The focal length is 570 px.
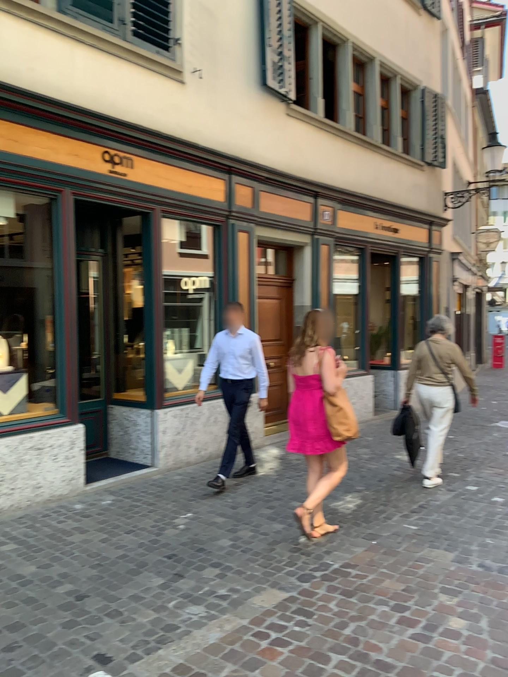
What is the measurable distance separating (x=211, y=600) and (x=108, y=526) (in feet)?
4.63

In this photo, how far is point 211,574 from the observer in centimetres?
357

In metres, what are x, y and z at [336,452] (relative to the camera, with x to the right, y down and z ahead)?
(0.59, 0.85, 4.15)

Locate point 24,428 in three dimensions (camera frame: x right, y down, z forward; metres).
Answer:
(-2.01, 0.80, 4.91)

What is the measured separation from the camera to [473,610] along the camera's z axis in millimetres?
3051

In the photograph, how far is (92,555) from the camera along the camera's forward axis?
12.5 feet

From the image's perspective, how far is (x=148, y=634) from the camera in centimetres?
288

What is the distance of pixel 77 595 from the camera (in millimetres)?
3285

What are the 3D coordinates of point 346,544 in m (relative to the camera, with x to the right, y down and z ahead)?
(0.65, 1.47, 4.00)

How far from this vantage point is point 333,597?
322 centimetres

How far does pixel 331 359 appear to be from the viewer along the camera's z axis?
4.05 metres

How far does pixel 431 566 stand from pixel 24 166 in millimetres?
4305

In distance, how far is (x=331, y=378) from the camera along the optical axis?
4039mm

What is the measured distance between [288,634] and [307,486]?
4.94 ft

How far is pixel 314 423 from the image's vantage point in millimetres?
4023

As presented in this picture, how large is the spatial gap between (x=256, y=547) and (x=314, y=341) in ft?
4.98
